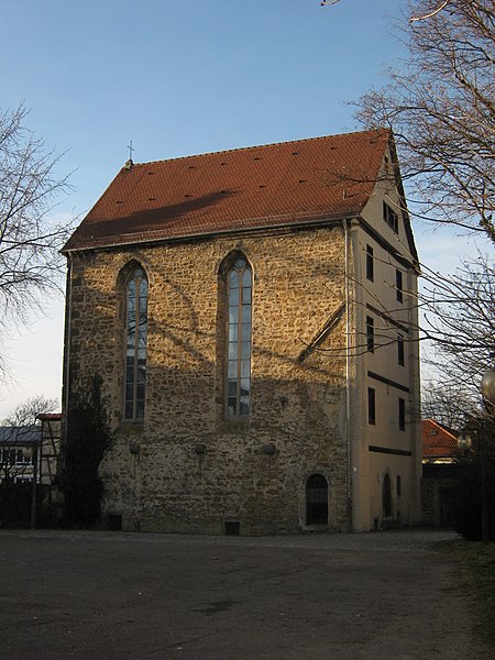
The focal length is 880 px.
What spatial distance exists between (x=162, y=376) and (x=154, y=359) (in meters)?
0.66

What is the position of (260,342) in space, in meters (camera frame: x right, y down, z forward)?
(0.38, 0.38, 26.48)

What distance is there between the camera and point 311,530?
24938mm

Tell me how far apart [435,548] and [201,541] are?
237 inches

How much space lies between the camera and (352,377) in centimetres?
2509

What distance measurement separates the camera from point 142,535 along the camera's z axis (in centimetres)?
2489

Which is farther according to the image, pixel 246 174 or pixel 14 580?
pixel 246 174

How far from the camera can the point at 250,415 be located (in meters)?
26.3

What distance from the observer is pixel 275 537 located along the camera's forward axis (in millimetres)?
24203

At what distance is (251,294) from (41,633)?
19.6 m

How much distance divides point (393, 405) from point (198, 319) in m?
7.20

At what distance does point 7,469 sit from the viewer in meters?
29.3

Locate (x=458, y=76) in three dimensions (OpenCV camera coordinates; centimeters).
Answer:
(241, -290, 1005)

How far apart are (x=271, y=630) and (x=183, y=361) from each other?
19326mm

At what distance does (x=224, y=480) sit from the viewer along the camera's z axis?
2622 cm

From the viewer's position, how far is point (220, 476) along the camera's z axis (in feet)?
86.3

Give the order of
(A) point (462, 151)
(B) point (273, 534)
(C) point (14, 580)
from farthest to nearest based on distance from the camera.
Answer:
(B) point (273, 534) → (C) point (14, 580) → (A) point (462, 151)

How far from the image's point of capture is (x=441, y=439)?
4503 centimetres

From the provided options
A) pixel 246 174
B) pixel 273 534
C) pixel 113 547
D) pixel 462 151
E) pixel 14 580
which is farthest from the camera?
pixel 246 174

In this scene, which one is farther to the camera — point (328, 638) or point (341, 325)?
point (341, 325)

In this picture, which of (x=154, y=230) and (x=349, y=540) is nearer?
(x=349, y=540)

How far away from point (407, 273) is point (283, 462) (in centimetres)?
969

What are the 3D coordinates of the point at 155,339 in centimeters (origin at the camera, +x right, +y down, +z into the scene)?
(-293, 30, 2809)
